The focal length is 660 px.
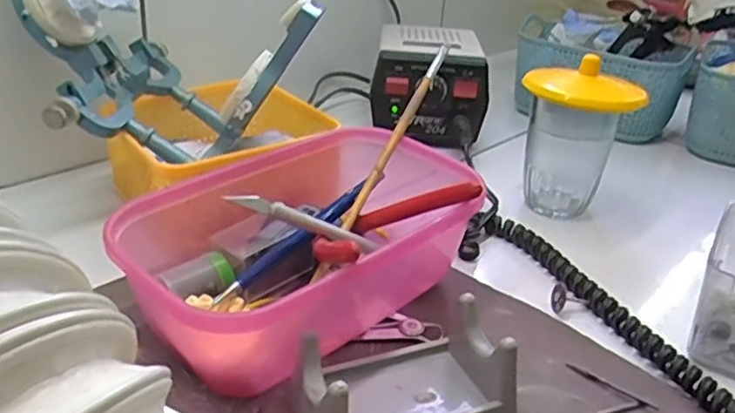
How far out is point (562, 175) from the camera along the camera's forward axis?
500mm

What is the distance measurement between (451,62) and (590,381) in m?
0.311

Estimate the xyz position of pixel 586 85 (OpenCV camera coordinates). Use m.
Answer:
(0.150, -0.083, 0.450)

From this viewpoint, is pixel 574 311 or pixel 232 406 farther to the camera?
pixel 574 311

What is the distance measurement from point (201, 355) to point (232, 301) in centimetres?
3.9

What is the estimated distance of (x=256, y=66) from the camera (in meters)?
0.412

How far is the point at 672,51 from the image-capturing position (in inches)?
26.56

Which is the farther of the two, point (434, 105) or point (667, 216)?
point (667, 216)

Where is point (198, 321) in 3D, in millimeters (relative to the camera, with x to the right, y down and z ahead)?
(-68, 46, 266)

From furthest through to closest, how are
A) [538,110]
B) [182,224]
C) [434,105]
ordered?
1. [434,105]
2. [538,110]
3. [182,224]

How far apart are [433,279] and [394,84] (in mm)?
225

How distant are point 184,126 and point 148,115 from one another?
26mm

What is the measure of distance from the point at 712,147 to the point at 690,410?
1.191 feet

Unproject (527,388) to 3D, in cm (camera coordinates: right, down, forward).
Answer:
(7.9, 9.0, 32.4)

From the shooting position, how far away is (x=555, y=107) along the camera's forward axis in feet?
1.491

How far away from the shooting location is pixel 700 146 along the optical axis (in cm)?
61.7

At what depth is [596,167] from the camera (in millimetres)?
476

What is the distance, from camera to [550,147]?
1.568 feet

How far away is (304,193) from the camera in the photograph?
42.8cm

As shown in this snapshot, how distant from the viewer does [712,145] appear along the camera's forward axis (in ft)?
1.988

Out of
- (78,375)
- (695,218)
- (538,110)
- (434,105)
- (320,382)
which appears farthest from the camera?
(695,218)

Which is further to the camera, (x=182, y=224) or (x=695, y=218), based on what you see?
(x=695, y=218)

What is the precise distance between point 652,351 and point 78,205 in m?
0.386
